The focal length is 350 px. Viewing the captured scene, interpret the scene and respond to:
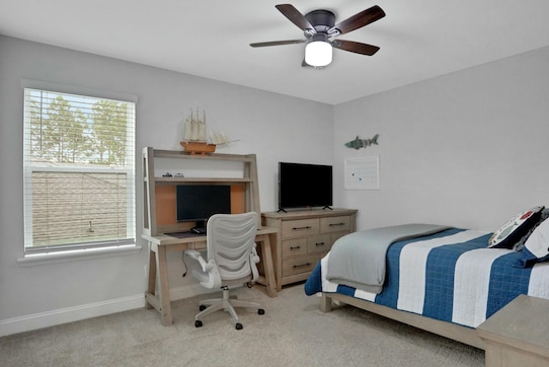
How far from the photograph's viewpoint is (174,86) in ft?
12.3

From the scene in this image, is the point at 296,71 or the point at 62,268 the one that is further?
the point at 296,71

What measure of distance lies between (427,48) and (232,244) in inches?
95.4

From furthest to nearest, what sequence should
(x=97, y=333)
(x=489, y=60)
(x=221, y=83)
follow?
(x=221, y=83) > (x=489, y=60) > (x=97, y=333)

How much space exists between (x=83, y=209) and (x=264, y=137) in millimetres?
2159

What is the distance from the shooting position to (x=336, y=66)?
11.8 feet

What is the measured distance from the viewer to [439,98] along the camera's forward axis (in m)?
3.90

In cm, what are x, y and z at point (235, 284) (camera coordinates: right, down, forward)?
(-33, 86, 302)

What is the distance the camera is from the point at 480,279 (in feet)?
7.19

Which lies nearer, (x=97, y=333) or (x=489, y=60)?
(x=97, y=333)

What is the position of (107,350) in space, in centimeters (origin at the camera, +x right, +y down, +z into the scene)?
(-119, 120, 255)

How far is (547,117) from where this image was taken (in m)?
3.10

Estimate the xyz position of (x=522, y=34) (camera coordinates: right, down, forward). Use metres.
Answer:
(2.01, -1.21, 2.84)

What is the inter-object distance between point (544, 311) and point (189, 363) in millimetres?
2012

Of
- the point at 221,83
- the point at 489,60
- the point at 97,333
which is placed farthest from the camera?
the point at 221,83

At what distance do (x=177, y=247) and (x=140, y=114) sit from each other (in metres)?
1.38

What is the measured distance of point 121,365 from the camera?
232 centimetres

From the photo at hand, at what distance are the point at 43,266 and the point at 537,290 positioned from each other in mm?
3604

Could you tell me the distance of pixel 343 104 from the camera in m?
5.01

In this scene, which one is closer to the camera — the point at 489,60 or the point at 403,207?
the point at 489,60

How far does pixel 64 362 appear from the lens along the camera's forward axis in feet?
7.82

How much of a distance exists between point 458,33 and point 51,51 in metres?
3.40

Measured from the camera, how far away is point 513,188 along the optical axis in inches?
130
